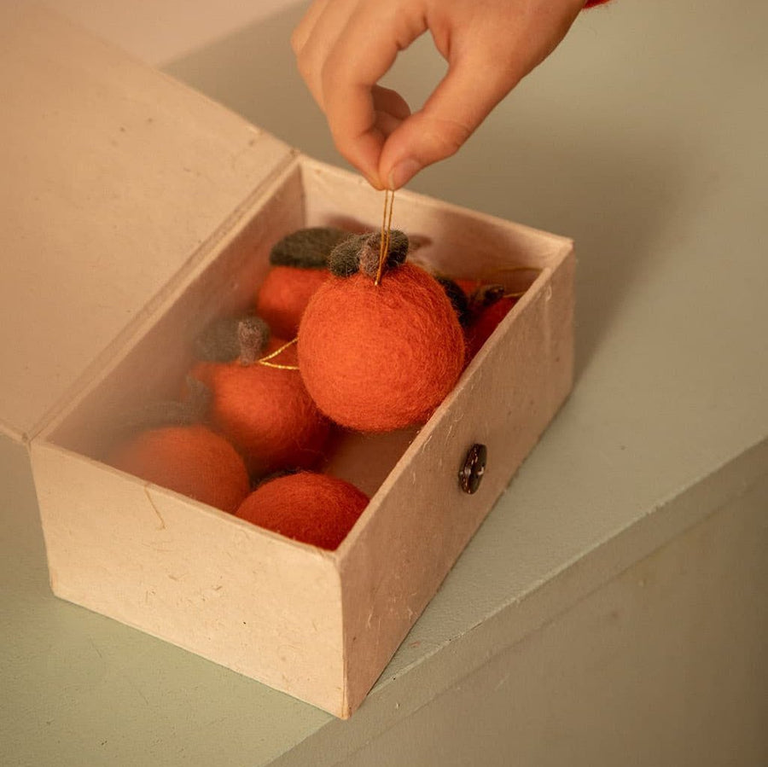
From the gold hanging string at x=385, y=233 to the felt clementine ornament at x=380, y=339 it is 0.039 metres.
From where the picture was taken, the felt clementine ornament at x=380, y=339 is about 0.605 metres away.
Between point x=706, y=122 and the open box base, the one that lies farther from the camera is point x=706, y=122.
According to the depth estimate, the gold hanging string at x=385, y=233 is 0.619 metres from the camera.
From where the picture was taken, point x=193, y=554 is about 0.592 metres away.
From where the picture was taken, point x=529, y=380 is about 0.678 metres away.
